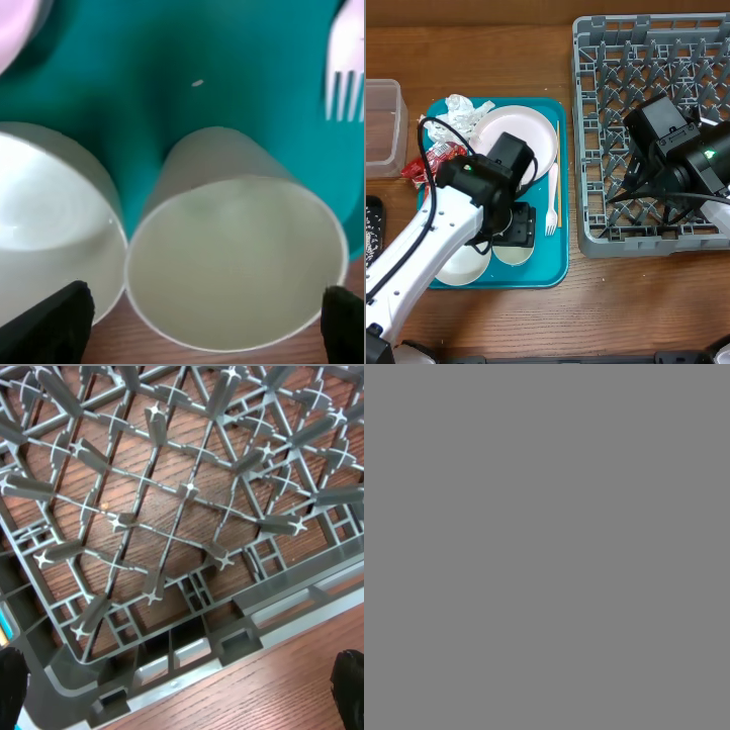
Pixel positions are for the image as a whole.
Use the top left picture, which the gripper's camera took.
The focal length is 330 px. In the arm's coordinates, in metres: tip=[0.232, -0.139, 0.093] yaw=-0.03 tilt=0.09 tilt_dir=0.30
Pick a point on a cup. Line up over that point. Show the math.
Cup: at (232, 243)
Spot straight below the gripper: (192, 169)
Gap right in the picture ≈ 0.019 m
Gap up in the picture ≈ -0.028 m
Picture right, in the arm's axes = (cos(yaw), sin(yaw)) = (cos(-0.03), sin(-0.03)) = (1.000, -0.030)
Picture up, in the arm's axes = (-sin(yaw), cos(yaw)) = (0.030, 1.000)
Move = gap right × picture right + gap up × picture up = 0.019 × (1.000, -0.030) + (-0.028) × (0.030, 1.000) = (0.018, -0.029) m
Goal = tip + move = (0.232, -0.139) + (0.018, -0.029) = (0.250, -0.168) m
Distance to move = √(0.018² + (-0.029)²) = 0.034 m
Lined up to begin with (within 0.02 m)? 0.034 ≥ 0.02, so no
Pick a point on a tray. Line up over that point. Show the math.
Tray: at (217, 61)
Spot straight below the gripper: (192, 169)
Gap right in the picture ≈ 0.013 m
Gap up in the picture ≈ 0.058 m
Picture right, in the arm's axes = (cos(yaw), sin(yaw)) = (cos(-0.03), sin(-0.03)) = (1.000, -0.030)
Picture up, in the arm's axes = (-sin(yaw), cos(yaw)) = (0.030, 1.000)
Move = gap right × picture right + gap up × picture up = 0.013 × (1.000, -0.030) + 0.058 × (0.030, 1.000) = (0.015, 0.058) m
Goal = tip + move = (0.232, -0.139) + (0.015, 0.058) = (0.247, -0.081) m
Distance to move = √(0.015² + 0.058²) = 0.060 m
Lined up to begin with (within 0.02 m)? 0.060 ≥ 0.02, so no
